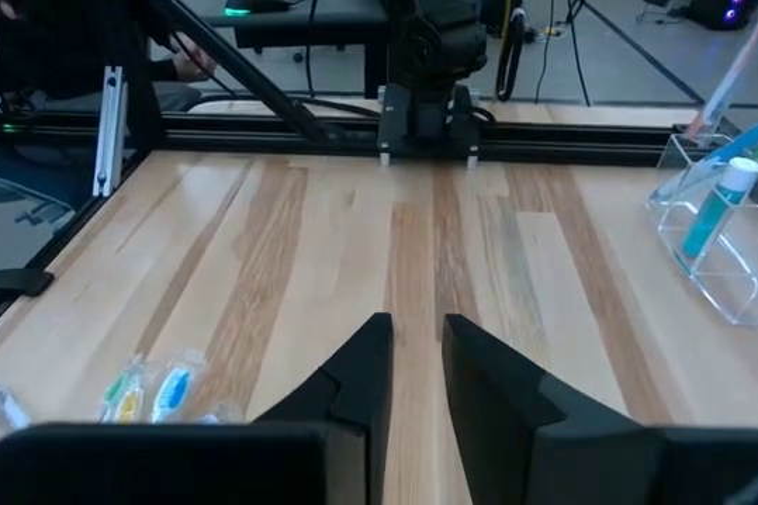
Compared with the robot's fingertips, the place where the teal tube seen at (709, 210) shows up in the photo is higher.
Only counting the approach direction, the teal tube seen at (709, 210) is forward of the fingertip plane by 299 millimetres.
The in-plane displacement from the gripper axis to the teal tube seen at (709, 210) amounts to 289 millimetres right and 51 millimetres down.
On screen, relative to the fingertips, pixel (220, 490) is lower.
